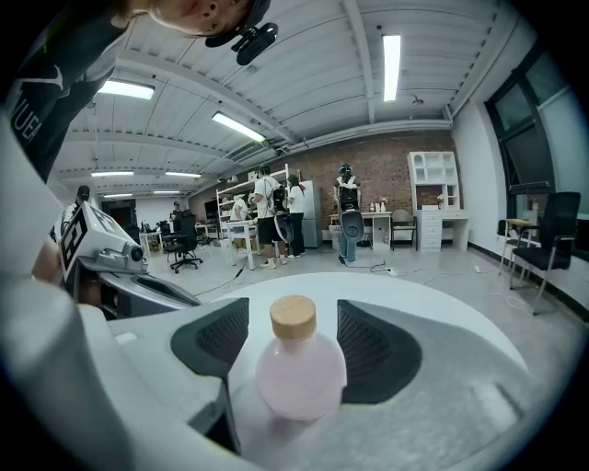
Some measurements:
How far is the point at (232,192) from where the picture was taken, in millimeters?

4494 millimeters

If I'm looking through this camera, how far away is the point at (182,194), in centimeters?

517.7 centimeters

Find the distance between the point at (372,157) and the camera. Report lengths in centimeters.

268.6 centimeters

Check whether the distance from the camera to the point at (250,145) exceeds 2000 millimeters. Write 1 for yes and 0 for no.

1

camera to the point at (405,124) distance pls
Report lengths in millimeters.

1928 millimeters

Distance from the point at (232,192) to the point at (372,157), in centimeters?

427.1 centimeters

